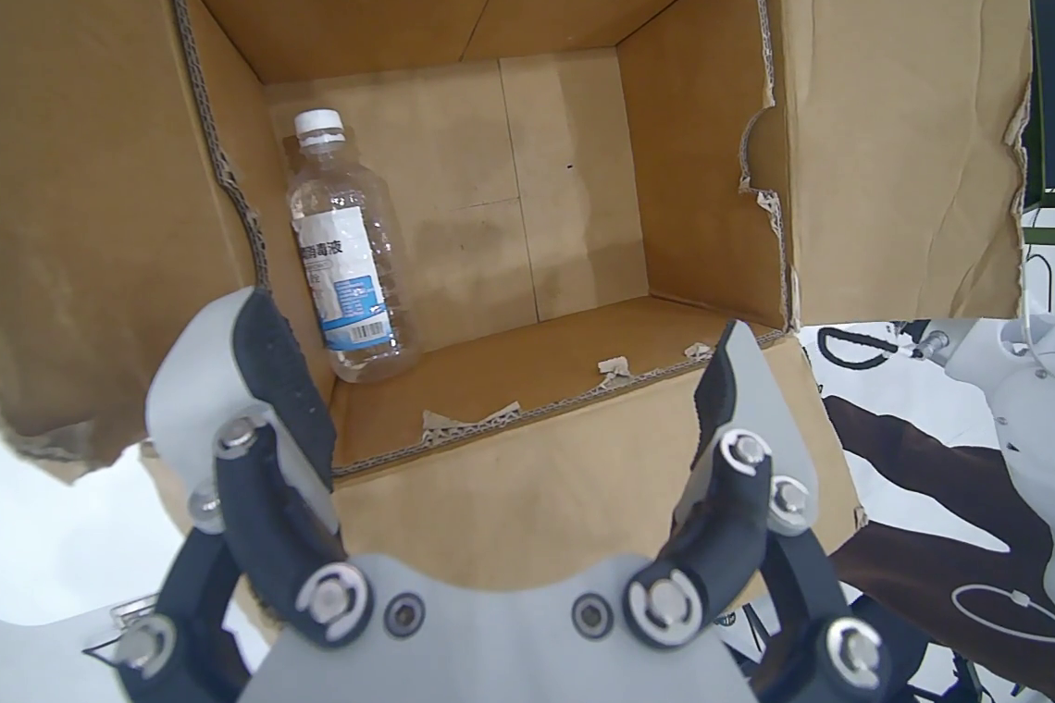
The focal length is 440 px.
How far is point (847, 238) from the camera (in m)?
0.26
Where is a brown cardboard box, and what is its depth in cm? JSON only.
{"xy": [636, 121], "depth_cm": 37.7}
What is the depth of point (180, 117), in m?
0.17
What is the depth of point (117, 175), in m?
0.14
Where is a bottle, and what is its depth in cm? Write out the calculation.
Pixel: (340, 206)
Edges: (316, 109), (384, 377)
Apparent size = √((384 − 316)² + (377 − 109)²) = 276 px
Physical size ≈ 18.7 cm
Depth = focal length × physical size / apparent size = 440 × 18.7 / 276 = 29.8 cm
